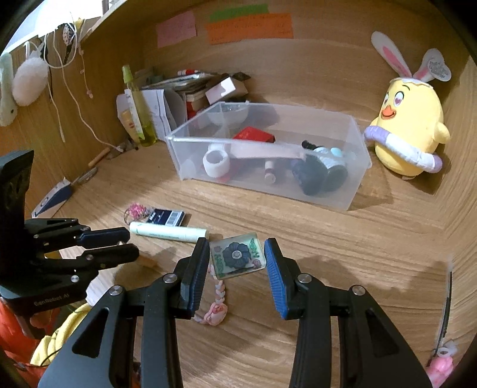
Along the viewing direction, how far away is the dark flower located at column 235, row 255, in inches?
4.8 inches
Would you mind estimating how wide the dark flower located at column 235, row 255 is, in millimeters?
18 millimeters
